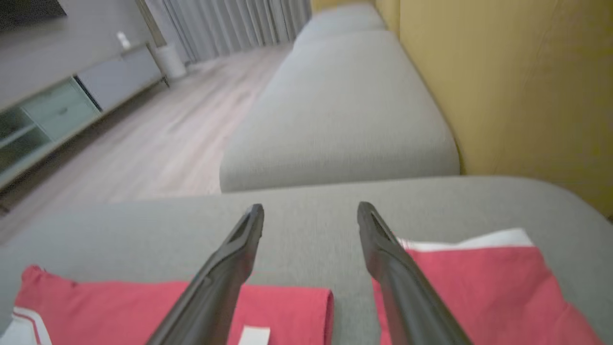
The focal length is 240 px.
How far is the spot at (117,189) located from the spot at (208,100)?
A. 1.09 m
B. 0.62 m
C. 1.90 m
A. 1.09 m
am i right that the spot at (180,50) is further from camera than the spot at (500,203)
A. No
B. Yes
B. Yes
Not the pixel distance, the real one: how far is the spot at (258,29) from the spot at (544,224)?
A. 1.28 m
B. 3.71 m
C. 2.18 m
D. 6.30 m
B. 3.71 m
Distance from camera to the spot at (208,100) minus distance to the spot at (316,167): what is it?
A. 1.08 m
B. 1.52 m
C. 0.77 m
B. 1.52 m
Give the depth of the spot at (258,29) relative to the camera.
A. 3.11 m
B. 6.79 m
A. 3.11 m
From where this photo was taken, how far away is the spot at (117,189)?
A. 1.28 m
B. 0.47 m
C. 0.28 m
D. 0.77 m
A. 1.28 m
